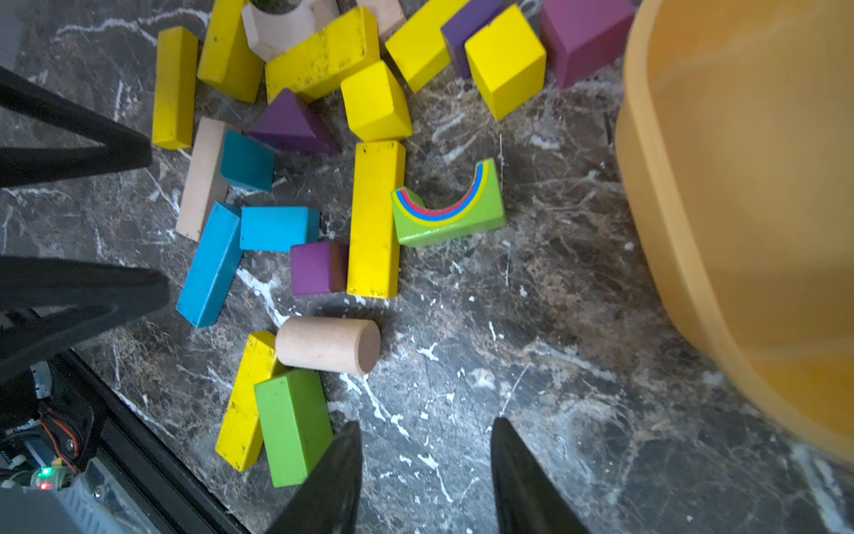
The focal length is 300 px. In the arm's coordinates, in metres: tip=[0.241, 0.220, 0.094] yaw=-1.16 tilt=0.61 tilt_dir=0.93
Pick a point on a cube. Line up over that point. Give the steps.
Cube: at (505, 50)
Going straight down, the gripper lands at: (474, 365)
Error right in the picture ≈ 0.022 m
Error up in the picture ≈ 0.152 m
Picture right, in the arm's axes = (cos(yaw), sin(yaw)) = (cos(-1.16), sin(-1.16)) = (0.399, -0.917)
Picture up, in the arm's axes = (-sin(yaw), cos(yaw)) = (0.917, 0.399)
Move = error right × picture right + error up × picture up = 0.022 × (0.399, -0.917) + 0.152 × (0.917, 0.399) = (0.148, 0.040) m
Goal = tip + move = (0.241, 0.220) + (0.148, 0.040) = (0.389, 0.260) m
Length of the move = √(0.148² + 0.040²) = 0.153 m
Lined up already (within 0.02 m)? 0.153 ≥ 0.02, so no
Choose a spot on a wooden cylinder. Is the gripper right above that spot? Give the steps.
Wooden cylinder: at (321, 343)
Going straight down, the gripper lands at: (474, 365)
Error right in the picture ≈ -0.085 m
Error up in the picture ≈ 0.011 m
Picture right, in the arm's axes = (cos(yaw), sin(yaw)) = (cos(-1.16), sin(-1.16)) = (0.399, -0.917)
Picture up, in the arm's axes = (-sin(yaw), cos(yaw)) = (0.917, 0.399)
Move = error right × picture right + error up × picture up = -0.085 × (0.399, -0.917) + 0.011 × (0.917, 0.399) = (-0.024, 0.082) m
Goal = tip + move = (0.241, 0.220) + (-0.024, 0.082) = (0.217, 0.302) m
Length of the move = √((-0.024)² + 0.082²) = 0.085 m
Lined up (within 0.02 m)? 0.085 ≥ 0.02, so no
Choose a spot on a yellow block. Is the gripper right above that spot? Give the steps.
Yellow block: at (312, 69)
Going straight down, the gripper lands at: (474, 365)
Error right in the picture ≈ -0.101 m
Error up in the picture ≈ 0.174 m
Picture right, in the arm's axes = (cos(yaw), sin(yaw)) = (cos(-1.16), sin(-1.16)) = (0.399, -0.917)
Picture up, in the arm's axes = (-sin(yaw), cos(yaw)) = (0.917, 0.399)
Move = error right × picture right + error up × picture up = -0.101 × (0.399, -0.917) + 0.174 × (0.917, 0.399) = (0.119, 0.162) m
Goal = tip + move = (0.241, 0.220) + (0.119, 0.162) = (0.360, 0.382) m
Length of the move = √(0.119² + 0.162²) = 0.201 m
Lined up (within 0.02 m)? 0.201 ≥ 0.02, so no
